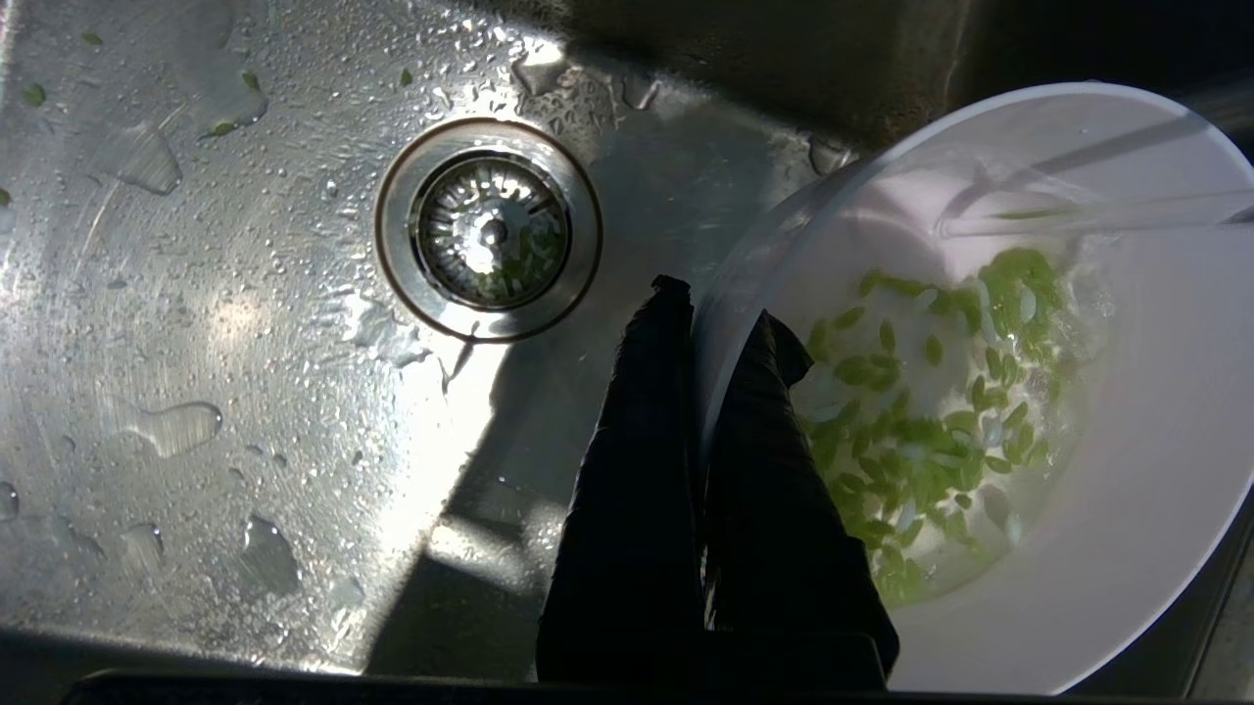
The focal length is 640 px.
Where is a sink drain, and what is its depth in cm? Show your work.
Pixel: (490, 216)
Edges: (376, 230), (600, 230)
Apparent size = 600 - 376 = 224 px
True size ≈ 12.0 cm
Depth = focal length · true size / apparent size = 640 · 12.0 / 224 = 34.3 cm
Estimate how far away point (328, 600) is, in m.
0.363
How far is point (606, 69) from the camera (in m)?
0.340
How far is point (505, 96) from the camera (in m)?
0.336
